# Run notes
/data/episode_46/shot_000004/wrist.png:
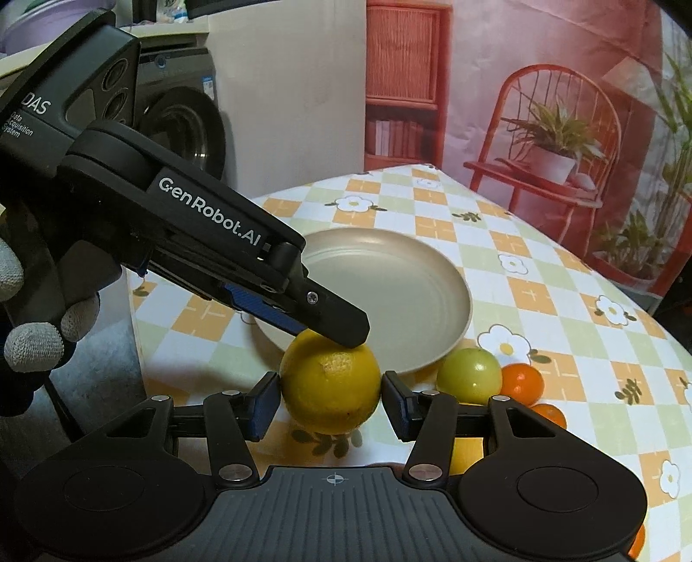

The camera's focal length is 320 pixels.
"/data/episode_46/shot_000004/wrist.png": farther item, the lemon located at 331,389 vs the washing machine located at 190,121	washing machine
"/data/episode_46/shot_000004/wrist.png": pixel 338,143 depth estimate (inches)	43.6
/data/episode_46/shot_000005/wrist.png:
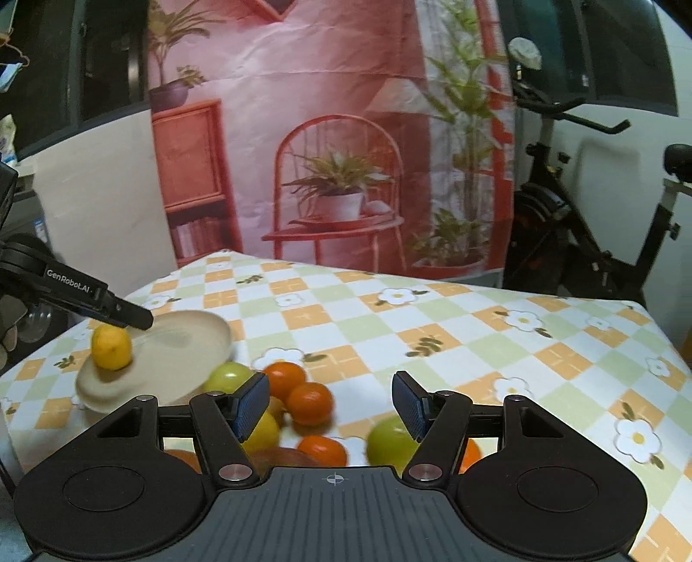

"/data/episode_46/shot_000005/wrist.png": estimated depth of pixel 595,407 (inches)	8.2
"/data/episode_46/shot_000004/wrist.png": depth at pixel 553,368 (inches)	9.5
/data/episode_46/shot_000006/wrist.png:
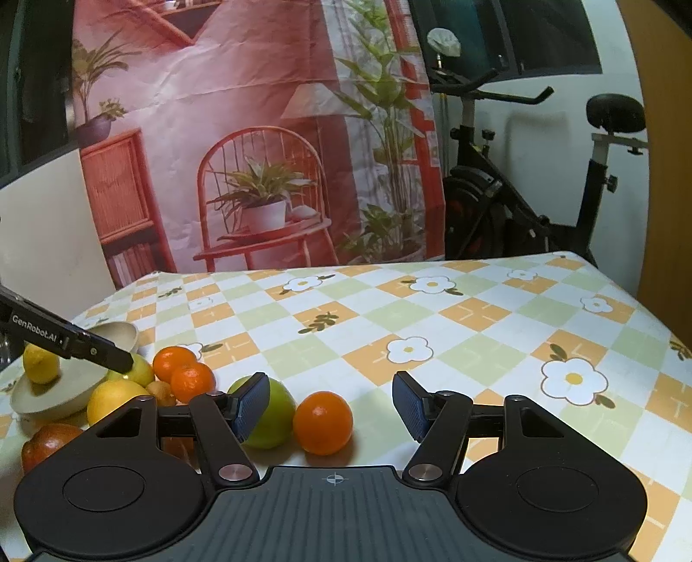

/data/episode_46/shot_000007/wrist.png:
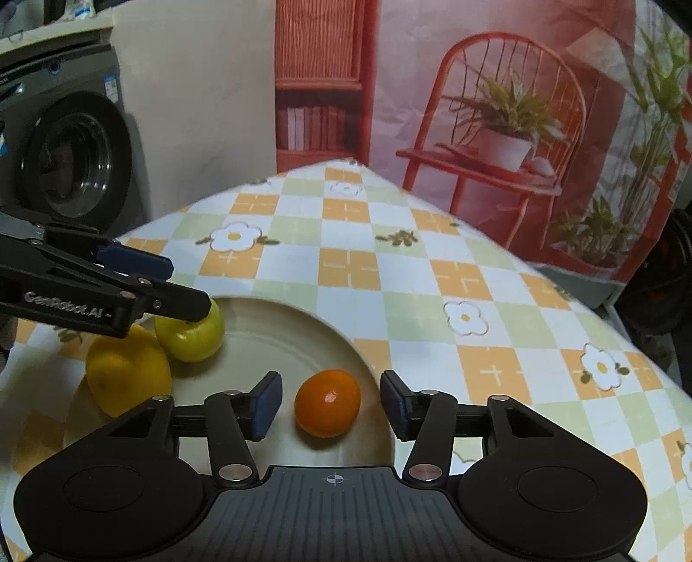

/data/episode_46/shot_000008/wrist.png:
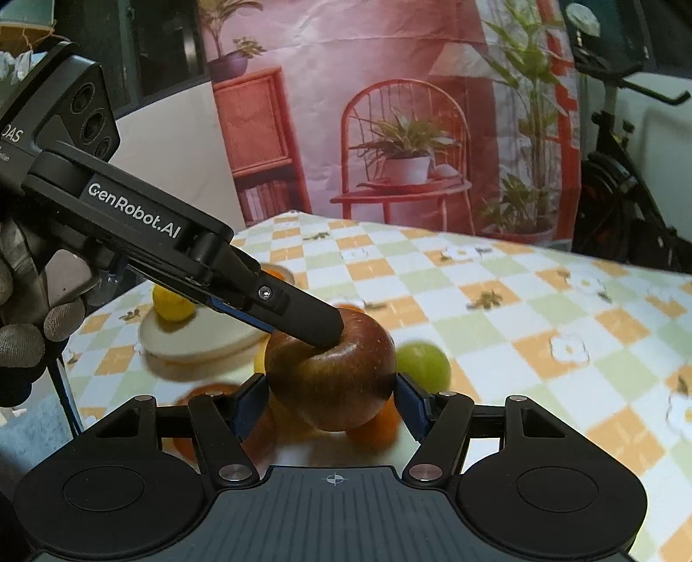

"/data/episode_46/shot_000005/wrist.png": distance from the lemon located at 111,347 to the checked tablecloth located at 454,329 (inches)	15.6
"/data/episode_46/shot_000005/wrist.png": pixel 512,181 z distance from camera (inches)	42.2
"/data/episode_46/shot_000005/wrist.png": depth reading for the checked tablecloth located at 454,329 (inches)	14.4
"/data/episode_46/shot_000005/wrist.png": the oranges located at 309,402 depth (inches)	9.4
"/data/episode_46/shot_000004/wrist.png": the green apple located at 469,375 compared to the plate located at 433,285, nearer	green apple
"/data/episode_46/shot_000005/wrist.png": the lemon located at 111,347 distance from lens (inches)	11.7
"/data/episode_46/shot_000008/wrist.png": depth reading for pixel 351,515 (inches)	1.8
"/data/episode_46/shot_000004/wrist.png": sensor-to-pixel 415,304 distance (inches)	11.6
